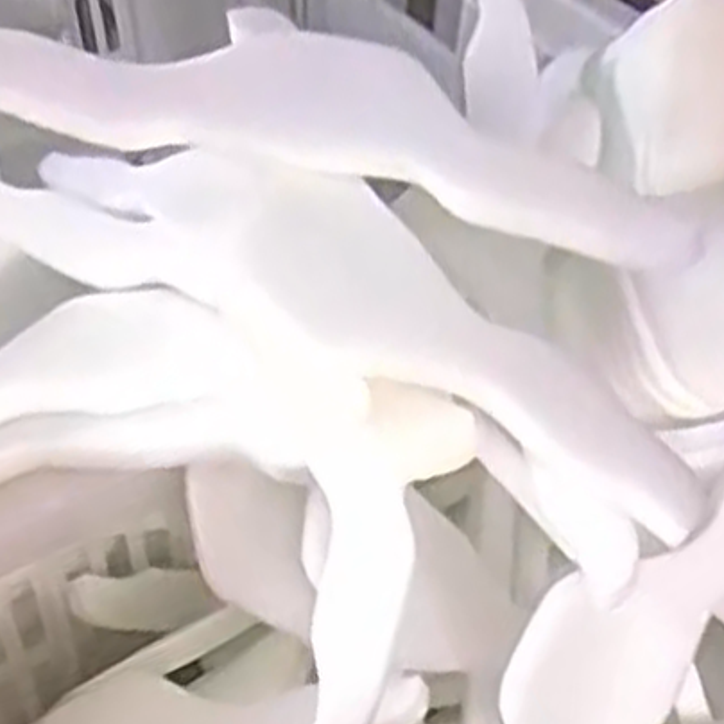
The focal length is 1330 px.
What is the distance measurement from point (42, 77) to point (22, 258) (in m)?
0.099

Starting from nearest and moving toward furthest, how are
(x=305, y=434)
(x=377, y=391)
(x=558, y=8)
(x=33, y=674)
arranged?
(x=377, y=391), (x=305, y=434), (x=33, y=674), (x=558, y=8)

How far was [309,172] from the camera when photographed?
0.450 metres

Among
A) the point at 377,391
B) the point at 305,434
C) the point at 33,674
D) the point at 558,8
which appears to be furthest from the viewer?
the point at 558,8

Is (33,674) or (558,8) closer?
(33,674)

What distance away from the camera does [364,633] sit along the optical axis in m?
0.397

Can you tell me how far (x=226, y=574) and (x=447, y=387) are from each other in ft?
0.431

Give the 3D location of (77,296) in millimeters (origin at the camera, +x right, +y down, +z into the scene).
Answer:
(-108, -25, 511)

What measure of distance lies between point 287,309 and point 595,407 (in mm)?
124

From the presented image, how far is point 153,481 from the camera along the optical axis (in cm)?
47.8

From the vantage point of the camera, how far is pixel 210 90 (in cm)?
46.1

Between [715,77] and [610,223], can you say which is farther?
[715,77]

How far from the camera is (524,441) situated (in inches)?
15.50

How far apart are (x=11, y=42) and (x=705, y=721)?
346 mm

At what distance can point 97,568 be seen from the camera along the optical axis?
554mm

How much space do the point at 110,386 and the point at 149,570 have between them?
4.59 inches

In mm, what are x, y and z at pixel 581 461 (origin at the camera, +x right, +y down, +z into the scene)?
(63, 29, 381)

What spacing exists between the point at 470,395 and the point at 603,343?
9.4 centimetres

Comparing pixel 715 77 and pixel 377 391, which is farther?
pixel 715 77

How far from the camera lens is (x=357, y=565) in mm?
406

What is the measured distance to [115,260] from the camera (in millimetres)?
511

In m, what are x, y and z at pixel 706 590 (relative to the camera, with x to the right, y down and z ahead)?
(0.115, 0.076, 0.440)

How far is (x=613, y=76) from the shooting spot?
476mm
